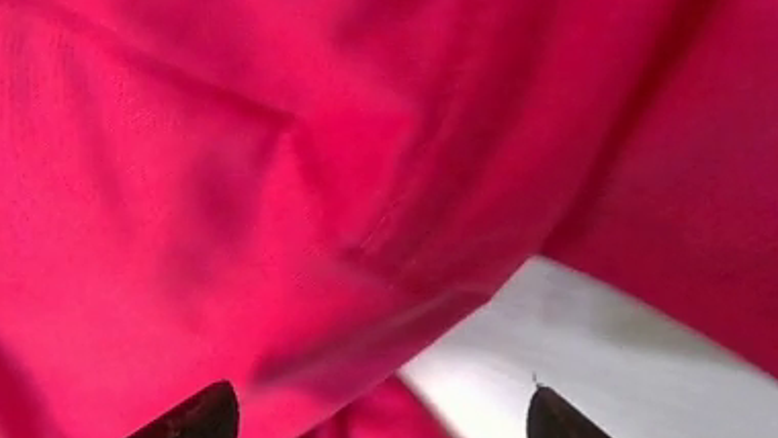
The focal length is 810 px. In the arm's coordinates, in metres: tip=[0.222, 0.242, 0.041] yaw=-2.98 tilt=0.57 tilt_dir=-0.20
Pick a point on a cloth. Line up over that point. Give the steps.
Cloth: pixel (150, 82)
Going straight down, the gripper lands at: (409, 368)
Offset right in the picture ≈ -0.046 m
Offset up in the picture ≈ 0.051 m
Picture right, in the arm's axes = (cos(yaw), sin(yaw)) = (cos(-2.98), sin(-2.98)) = (-0.987, -0.161)
Picture up, in the arm's axes = (-sin(yaw), cos(yaw)) = (0.161, -0.987)
Move = offset right · picture right + offset up · picture up = -0.046 · (-0.987, -0.161) + 0.051 · (0.161, -0.987) = (0.054, -0.043) m
Target = tip + move = (0.222, 0.242) + (0.054, -0.043) = (0.276, 0.199) m
Distance to move = √(0.054² + (-0.043)²) = 0.069 m
Lined up already (within 0.02 m)? 0.069 ≥ 0.02, so no
